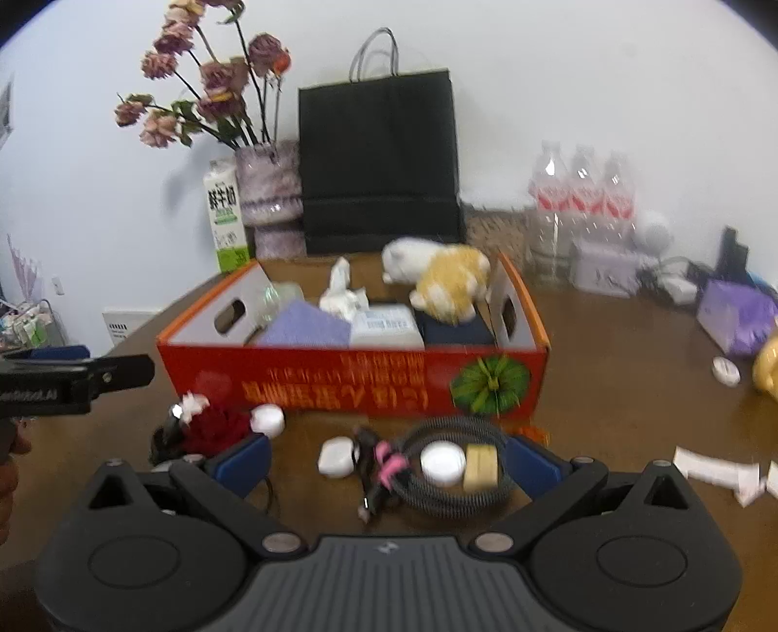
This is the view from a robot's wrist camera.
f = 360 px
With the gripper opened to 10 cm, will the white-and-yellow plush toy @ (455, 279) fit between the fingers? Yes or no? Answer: Yes
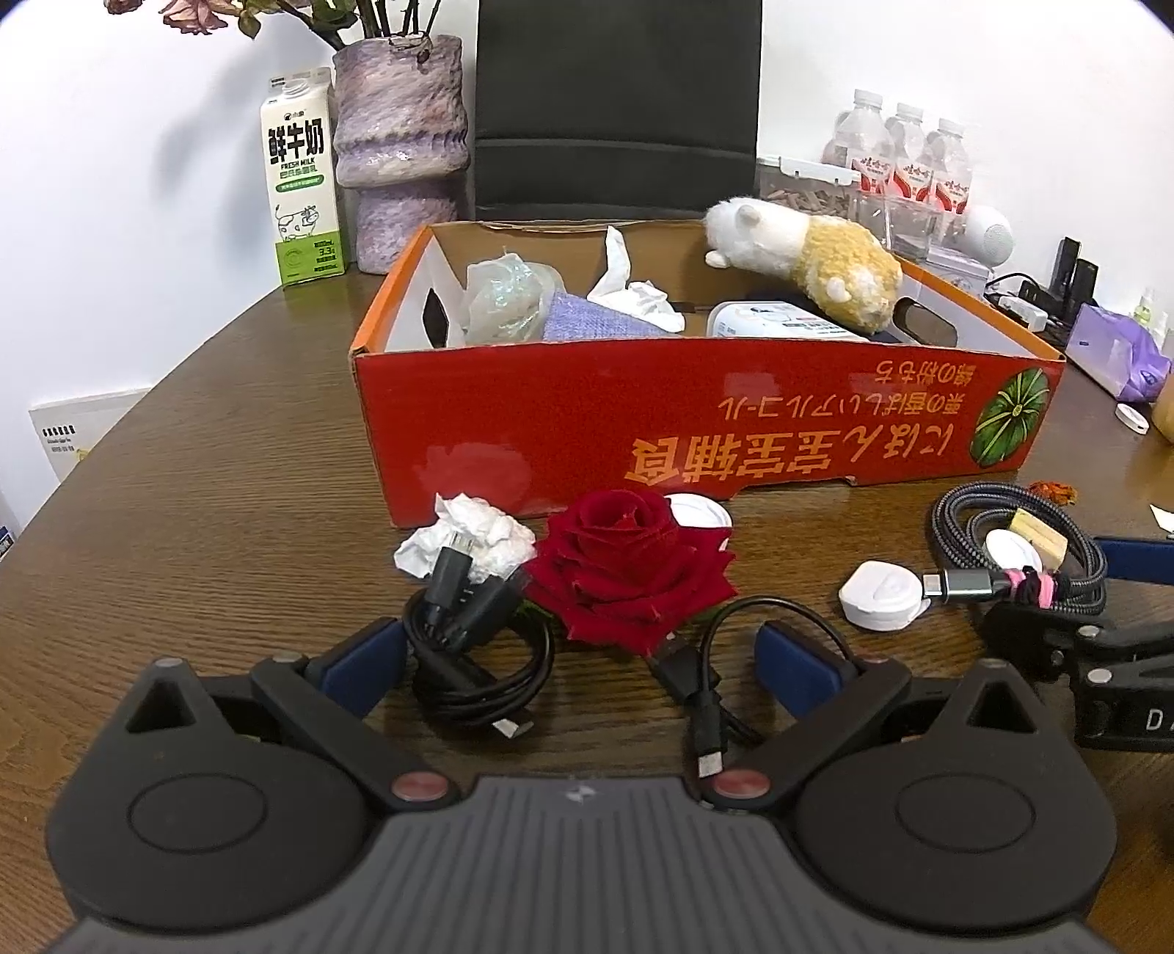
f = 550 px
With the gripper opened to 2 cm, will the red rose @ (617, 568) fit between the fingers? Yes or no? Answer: No
